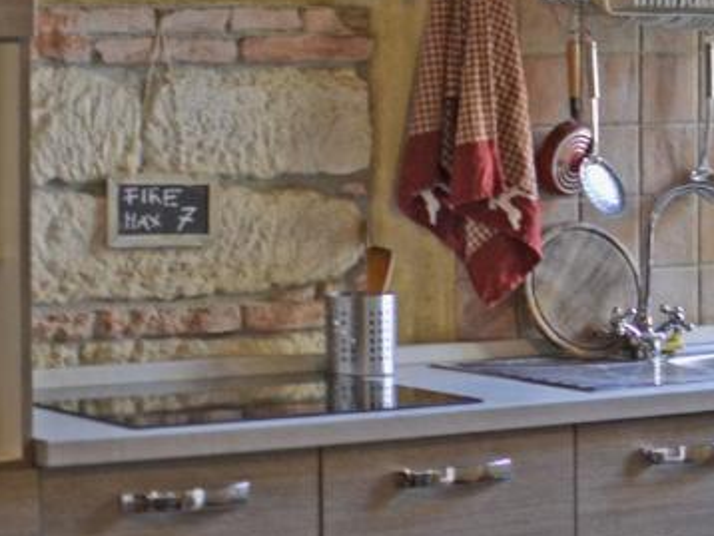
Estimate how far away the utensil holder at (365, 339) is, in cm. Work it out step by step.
Endpoints: (361, 291), (361, 377)
Physical span ~ 13.4 cm
Apparent span = 377 - 291 = 86 px
Focal length ~ 2570 px
Depth = focal length * physical span / apparent span = 2570 * 13.4 / 86 = 400.4 cm
